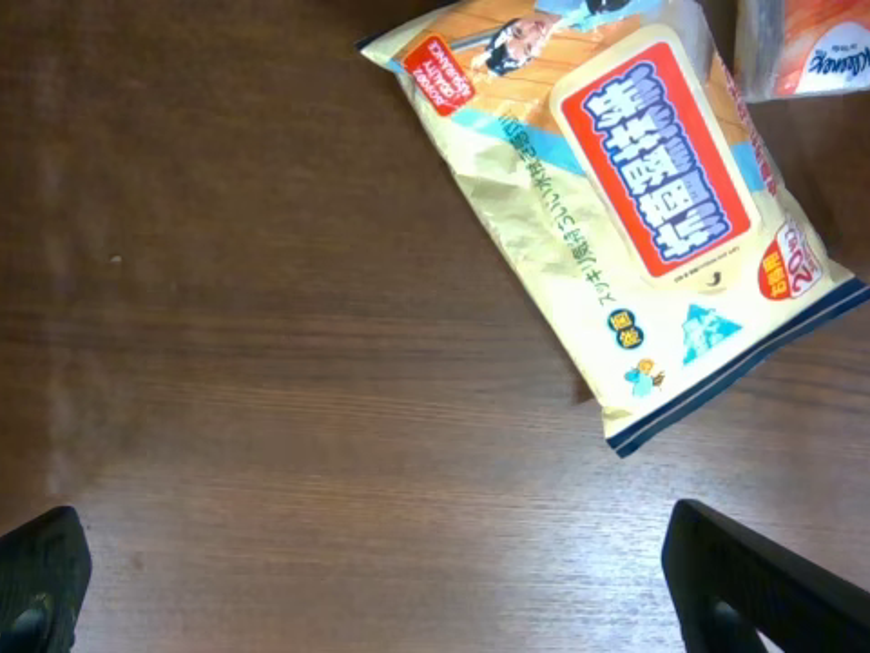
The yellow packet at pixel 579,106 lies at roughly 23 cm from the camera.
For a straight-on approach to the yellow packet at pixel 579,106, shift the end effector 8 cm to the right and 5 cm up.
